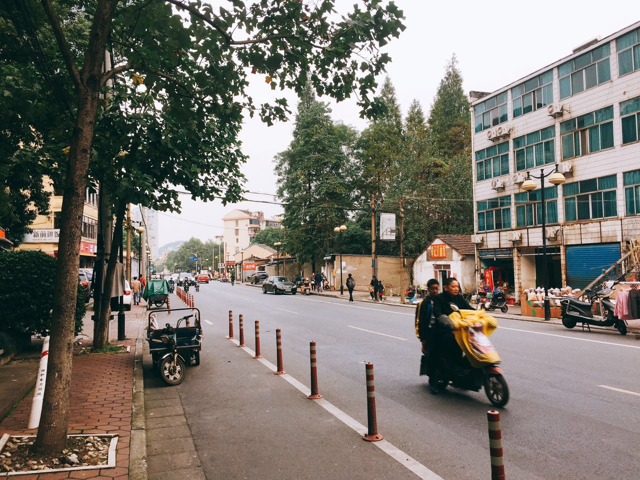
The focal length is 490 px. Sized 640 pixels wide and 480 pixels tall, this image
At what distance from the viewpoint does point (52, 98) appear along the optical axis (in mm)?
8445

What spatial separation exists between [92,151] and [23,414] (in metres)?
4.26

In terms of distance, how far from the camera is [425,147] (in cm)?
4644

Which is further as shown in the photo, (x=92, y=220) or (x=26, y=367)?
(x=92, y=220)

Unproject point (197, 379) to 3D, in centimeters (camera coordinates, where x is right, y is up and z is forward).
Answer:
(-224, -256, 902)

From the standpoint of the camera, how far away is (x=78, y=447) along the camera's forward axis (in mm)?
5062

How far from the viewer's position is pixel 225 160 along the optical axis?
36.5 ft

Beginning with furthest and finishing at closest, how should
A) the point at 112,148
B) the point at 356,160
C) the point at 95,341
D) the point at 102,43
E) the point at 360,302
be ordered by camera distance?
the point at 356,160 > the point at 360,302 > the point at 95,341 > the point at 112,148 > the point at 102,43

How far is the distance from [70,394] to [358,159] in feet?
157

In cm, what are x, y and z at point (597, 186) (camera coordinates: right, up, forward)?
(1301, 252, 2314)

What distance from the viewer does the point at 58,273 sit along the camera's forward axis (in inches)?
196

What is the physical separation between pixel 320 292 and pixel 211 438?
123 ft

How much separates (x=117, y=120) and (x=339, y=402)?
666 cm

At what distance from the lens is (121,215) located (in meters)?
11.1

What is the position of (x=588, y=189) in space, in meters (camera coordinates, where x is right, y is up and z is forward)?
(12.87, 2.41, 23.61)

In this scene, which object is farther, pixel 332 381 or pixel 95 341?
pixel 95 341

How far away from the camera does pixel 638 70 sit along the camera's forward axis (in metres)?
20.9

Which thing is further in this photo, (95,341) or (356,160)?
(356,160)

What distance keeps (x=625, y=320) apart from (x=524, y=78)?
56.3 ft

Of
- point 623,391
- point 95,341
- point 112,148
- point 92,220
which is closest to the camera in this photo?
point 623,391

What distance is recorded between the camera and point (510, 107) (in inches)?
1121

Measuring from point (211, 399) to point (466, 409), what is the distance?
12.3 ft

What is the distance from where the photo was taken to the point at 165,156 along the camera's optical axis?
30.5ft
